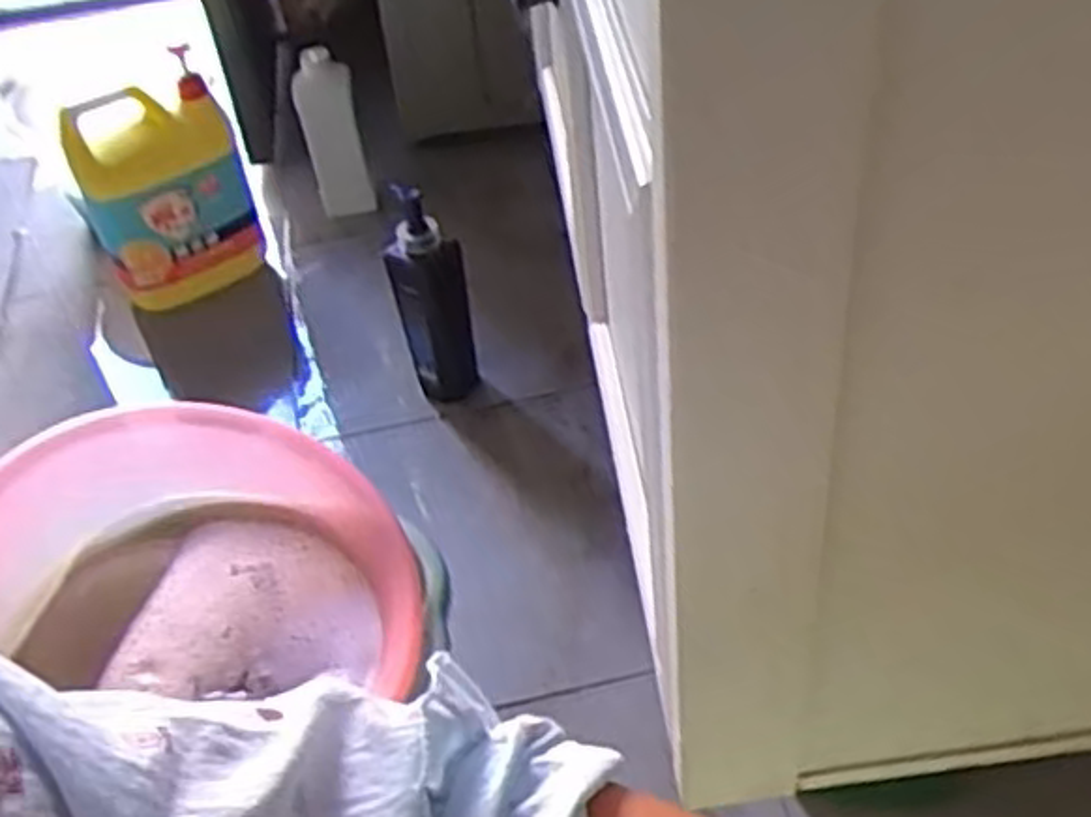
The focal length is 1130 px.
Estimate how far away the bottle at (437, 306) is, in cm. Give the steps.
Edge pixels: (397, 183), (461, 400)
Actual size ≈ 28.8 cm
Size in pixels = √((461 − 397)² + (400 − 183)²) = 226 px
Depth = focal length × actual size / size in pixels = 1130 × 28.8 / 226 = 144.0 cm
